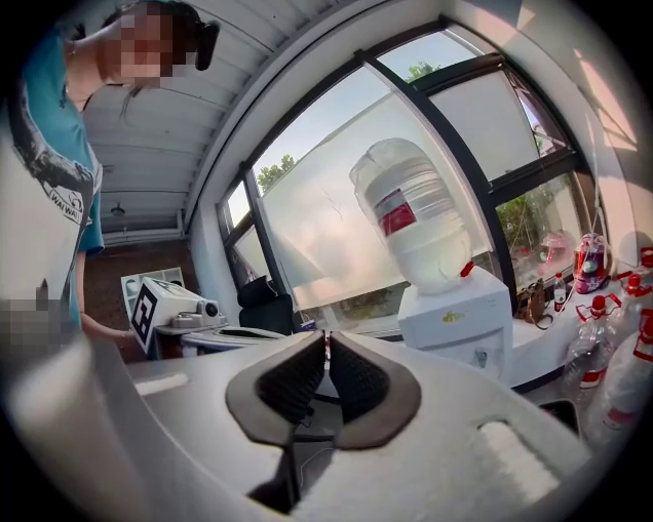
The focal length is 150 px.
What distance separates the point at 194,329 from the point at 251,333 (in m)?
0.06

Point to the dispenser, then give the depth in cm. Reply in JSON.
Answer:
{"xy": [459, 317], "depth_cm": 29.8}

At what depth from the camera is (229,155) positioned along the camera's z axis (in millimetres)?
1348

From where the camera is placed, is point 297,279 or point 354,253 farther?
point 297,279

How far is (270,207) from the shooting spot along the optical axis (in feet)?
4.92

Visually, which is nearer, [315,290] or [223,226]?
[315,290]

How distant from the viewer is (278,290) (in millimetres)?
1469

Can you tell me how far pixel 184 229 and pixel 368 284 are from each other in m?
3.20

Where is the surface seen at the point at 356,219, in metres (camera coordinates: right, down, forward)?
(0.211, -0.286, 1.049)

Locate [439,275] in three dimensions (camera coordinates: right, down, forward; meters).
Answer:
(0.291, 0.037, 0.348)

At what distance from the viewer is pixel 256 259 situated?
6.077 ft

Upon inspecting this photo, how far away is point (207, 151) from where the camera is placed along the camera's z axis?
4.281 feet

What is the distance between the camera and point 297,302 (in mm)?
1513

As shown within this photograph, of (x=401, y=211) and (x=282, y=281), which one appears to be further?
(x=282, y=281)

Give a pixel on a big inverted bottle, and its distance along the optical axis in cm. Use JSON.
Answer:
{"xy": [413, 214], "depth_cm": 35.4}

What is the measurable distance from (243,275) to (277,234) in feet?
3.32

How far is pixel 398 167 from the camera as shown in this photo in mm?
351

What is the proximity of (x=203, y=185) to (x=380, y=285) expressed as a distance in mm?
2477

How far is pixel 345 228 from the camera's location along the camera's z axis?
3.627ft
